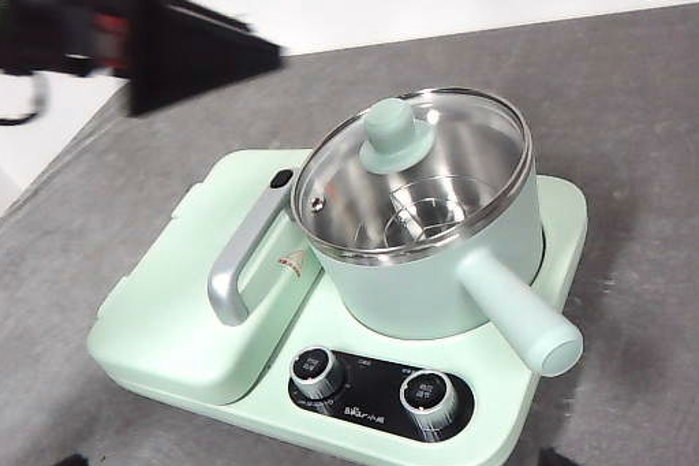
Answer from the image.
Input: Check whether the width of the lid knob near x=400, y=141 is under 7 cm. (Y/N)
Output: Y.
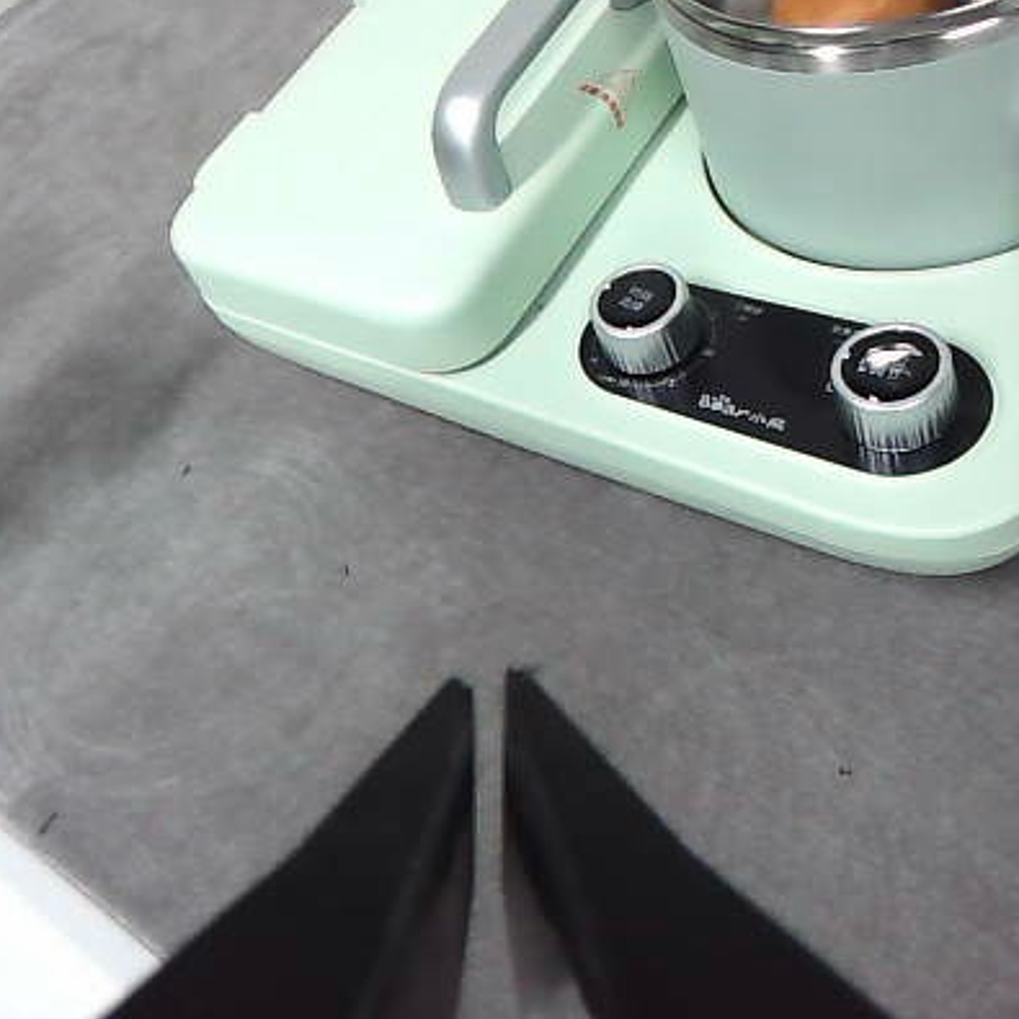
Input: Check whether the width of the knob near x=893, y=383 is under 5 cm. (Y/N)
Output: Y.
